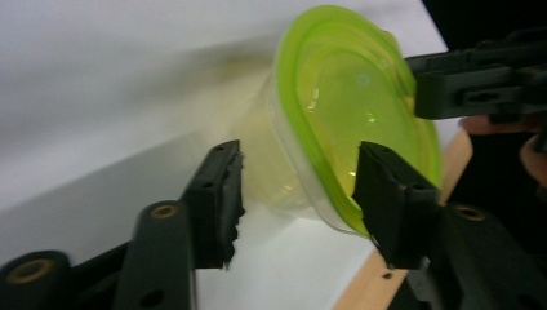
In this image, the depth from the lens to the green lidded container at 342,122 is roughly 112 millimeters.
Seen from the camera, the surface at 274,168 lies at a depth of 161 millimeters.
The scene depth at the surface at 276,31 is 198 millimeters.
